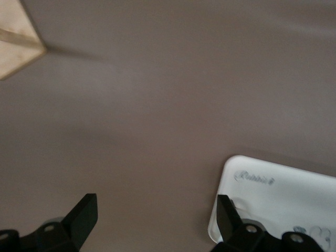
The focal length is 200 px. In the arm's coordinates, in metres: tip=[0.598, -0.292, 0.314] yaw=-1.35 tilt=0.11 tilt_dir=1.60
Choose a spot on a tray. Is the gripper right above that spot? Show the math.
Tray: at (278, 205)
Going straight down, the gripper lands at: (180, 145)
Offset right in the picture ≈ 0.224 m
Offset up in the picture ≈ -0.139 m
Picture right, in the arm's axes = (cos(yaw), sin(yaw)) = (cos(-1.35), sin(-1.35)) = (0.219, -0.976)
Picture up, in the arm's axes = (-sin(yaw), cos(yaw)) = (0.976, 0.219)
Move = offset right * picture right + offset up * picture up = 0.224 * (0.219, -0.976) + (-0.139) * (0.976, 0.219) = (-0.087, -0.249) m
Target = tip + move = (0.598, -0.292) + (-0.087, -0.249) = (0.511, -0.541) m
Length of the move = sqrt((-0.087)^2 + (-0.249)^2) = 0.264 m
Lined up (within 0.02 m)? 0.264 >= 0.02, so no
